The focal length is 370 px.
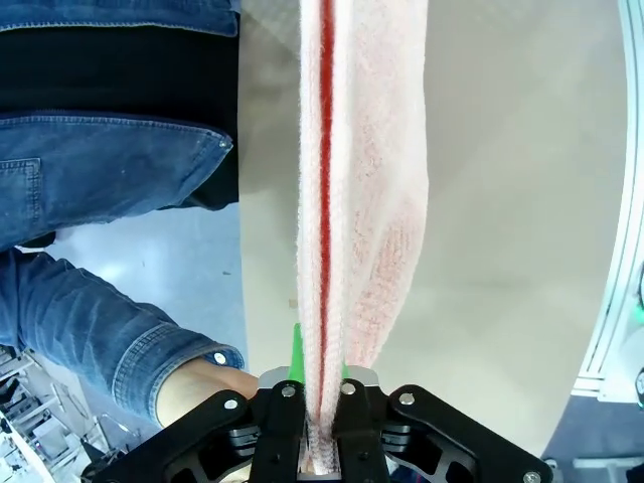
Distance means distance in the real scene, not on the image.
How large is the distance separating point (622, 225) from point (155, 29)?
0.80 metres

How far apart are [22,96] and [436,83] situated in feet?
1.65

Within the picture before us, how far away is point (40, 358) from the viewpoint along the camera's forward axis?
336.7 centimetres

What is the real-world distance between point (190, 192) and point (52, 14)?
0.35m

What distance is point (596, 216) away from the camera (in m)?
0.40

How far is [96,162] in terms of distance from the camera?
14.21 inches

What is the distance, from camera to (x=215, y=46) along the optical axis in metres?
0.48

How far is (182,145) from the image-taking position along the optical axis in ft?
1.50

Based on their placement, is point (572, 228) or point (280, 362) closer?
point (572, 228)

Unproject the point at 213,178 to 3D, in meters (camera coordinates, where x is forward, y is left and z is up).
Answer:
(0.575, 0.176, 0.113)

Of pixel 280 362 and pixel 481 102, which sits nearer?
pixel 481 102

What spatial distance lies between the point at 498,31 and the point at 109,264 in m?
2.50

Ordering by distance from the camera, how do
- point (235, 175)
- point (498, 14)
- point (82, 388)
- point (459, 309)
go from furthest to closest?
point (82, 388) > point (235, 175) > point (459, 309) > point (498, 14)

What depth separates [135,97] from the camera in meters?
0.38

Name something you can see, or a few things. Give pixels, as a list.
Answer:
- towel (351, 202)

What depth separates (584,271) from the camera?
1.402 ft

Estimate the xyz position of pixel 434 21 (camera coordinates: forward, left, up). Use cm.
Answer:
(42.1, -15.6, 31.2)

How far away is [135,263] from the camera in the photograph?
2.08 metres
